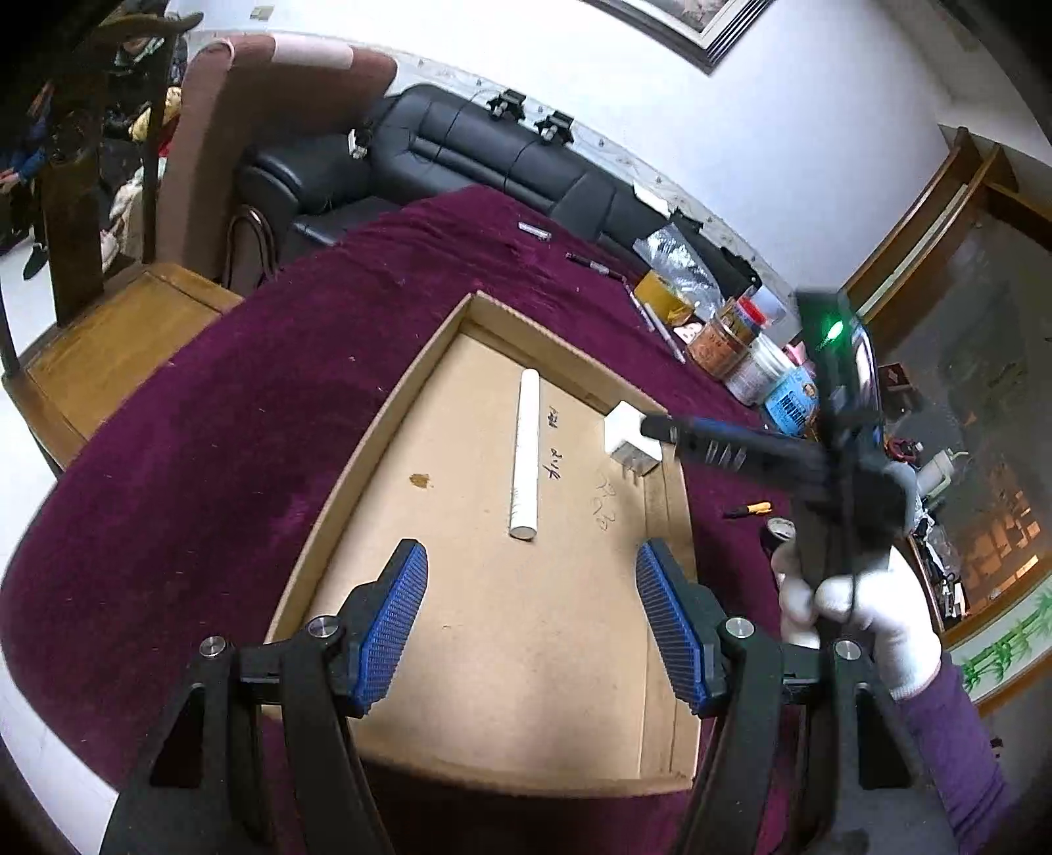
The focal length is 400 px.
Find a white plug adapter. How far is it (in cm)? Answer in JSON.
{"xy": [627, 427], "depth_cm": 31.7}
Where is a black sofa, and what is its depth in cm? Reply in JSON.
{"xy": [459, 151], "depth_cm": 117.8}
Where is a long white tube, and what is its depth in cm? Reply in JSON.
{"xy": [526, 452], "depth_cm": 26.1}
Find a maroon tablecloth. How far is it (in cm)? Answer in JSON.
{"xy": [262, 369], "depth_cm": 19.4}
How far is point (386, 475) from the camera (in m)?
0.205
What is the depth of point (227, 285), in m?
1.026
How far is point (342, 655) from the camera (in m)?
0.069
